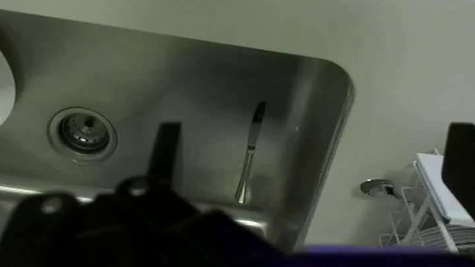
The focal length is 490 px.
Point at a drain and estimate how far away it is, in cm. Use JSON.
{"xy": [81, 132], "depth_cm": 81.2}
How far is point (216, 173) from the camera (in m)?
0.84
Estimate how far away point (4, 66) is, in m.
0.71
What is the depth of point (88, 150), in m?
0.83
